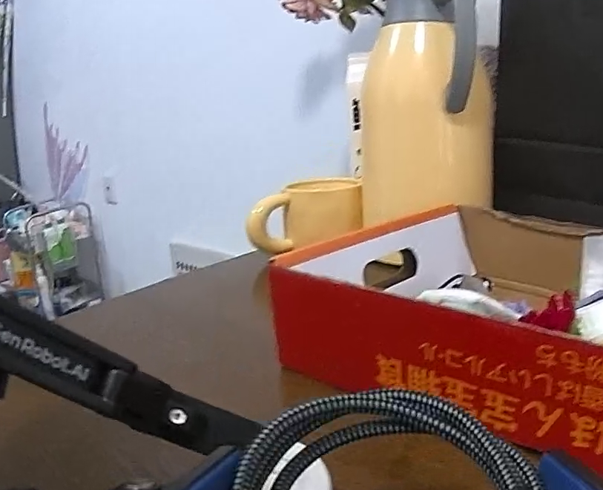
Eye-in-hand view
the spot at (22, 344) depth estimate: 133 millimeters.
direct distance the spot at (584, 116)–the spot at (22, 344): 561 millimeters.
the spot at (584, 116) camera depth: 521 millimeters.
